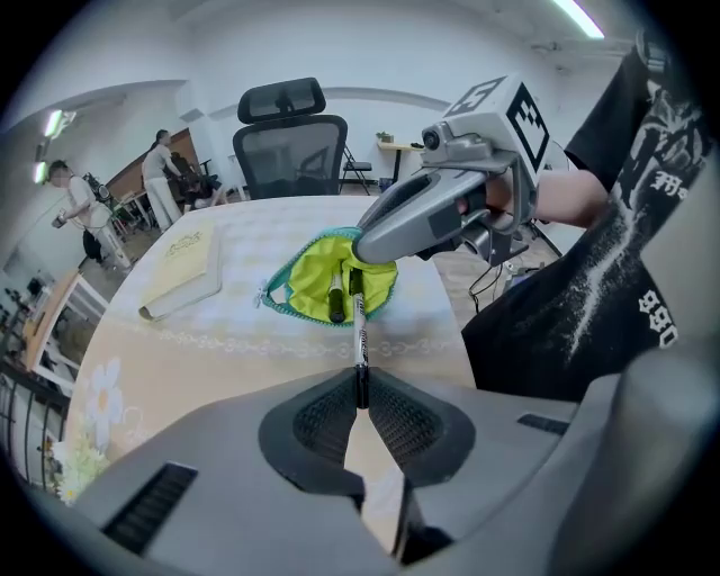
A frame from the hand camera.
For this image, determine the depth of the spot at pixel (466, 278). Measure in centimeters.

About 141.5 cm

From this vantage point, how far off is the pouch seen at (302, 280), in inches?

About 5.1 in

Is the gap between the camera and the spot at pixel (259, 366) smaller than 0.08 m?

Nope

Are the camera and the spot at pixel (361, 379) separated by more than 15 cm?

Nope

